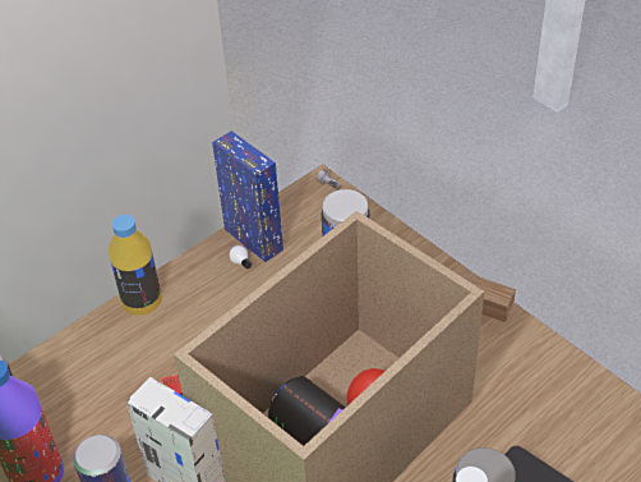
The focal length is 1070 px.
The bottle at 133,267 has a depth from the camera of 1.4 m.
Along the camera's viewing axis, the surface at 83,471 is 1.2 m out.
The surface at 275,206 has a depth from the camera of 1.5 m.
The actual distance between the bottle at 133,267 and the surface at 83,471 is close to 0.3 m.
